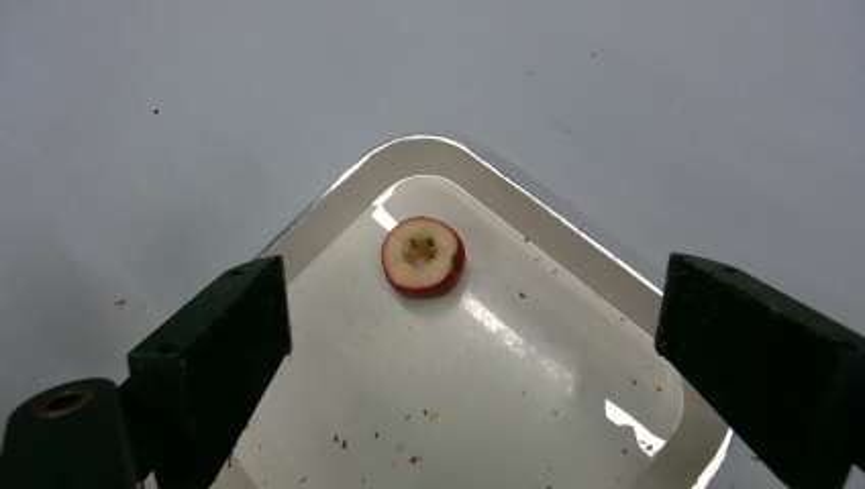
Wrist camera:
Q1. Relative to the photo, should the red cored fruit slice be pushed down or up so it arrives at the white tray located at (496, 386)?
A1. Down.

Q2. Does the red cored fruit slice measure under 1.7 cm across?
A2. No.

